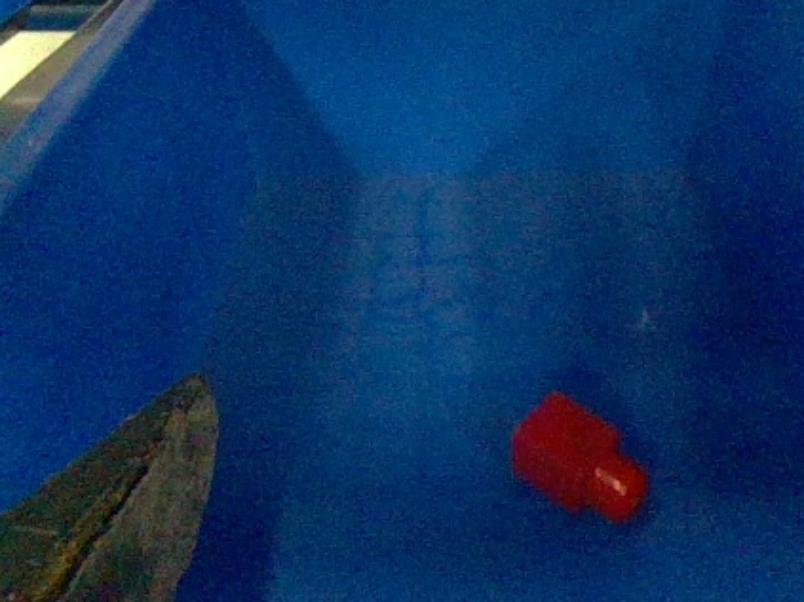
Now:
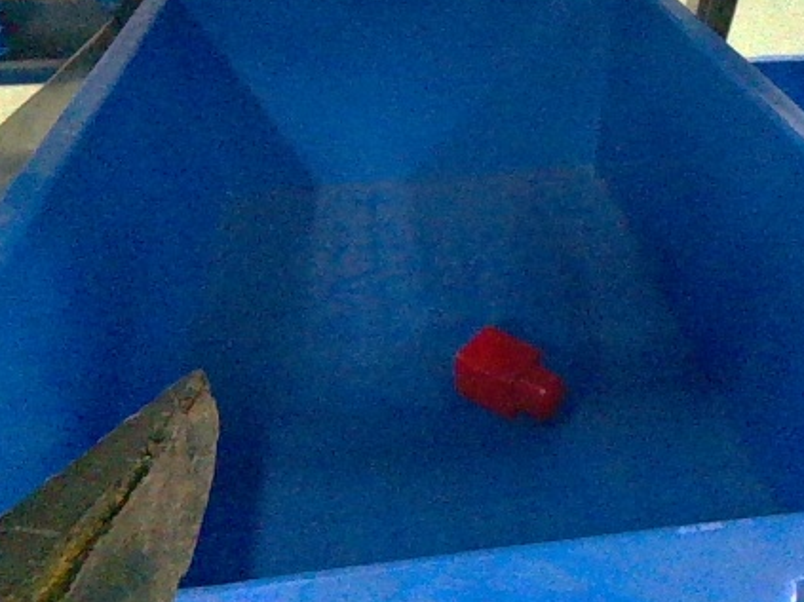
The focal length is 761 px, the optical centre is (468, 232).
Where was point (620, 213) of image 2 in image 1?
[715, 235]
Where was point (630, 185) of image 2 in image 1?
[732, 204]
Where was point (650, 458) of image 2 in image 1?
[754, 587]
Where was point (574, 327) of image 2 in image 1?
[658, 386]
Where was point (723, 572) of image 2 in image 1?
out of view
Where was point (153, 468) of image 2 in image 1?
on the gripper
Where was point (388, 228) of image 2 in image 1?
[438, 238]
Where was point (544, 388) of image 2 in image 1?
[623, 484]
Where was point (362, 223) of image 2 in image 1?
[408, 228]
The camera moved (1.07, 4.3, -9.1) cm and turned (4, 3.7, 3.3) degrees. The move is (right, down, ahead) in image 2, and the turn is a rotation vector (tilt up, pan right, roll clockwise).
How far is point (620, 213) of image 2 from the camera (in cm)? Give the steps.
In image 1: (715, 235)
Lens distortion: small
With the camera's turn undone = (715, 235) rotated by (-4, -3.7, -3.3) degrees = (663, 275)
Disparity in y = 275 - 213 = 62 px
Pixels from centre = 275 - 232 = 43 px
Depth = (focal length * move down - pixels from centre * move ahead) / disparity = (761 * 4.3 - 43 * (-9.1)) / 62 = (3272.3 - (-391.3)) / 62 = 3663.6 / 62 = 59.1 cm
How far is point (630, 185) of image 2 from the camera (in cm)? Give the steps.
In image 1: (732, 204)
Lens distortion: small
With the camera's turn undone = (732, 204) rotated by (-4, -3.7, -3.3) degrees = (677, 244)
Disparity in y = 244 - 185 = 59 px
Pixels from centre = 244 - 232 = 12 px
Depth = (focal length * move down - pixels from centre * move ahead) / disparity = (761 * 4.3 - 12 * (-9.1)) / 59 = (3272.3 - (-109.2)) / 59 = 3381.5 / 59 = 57.3 cm
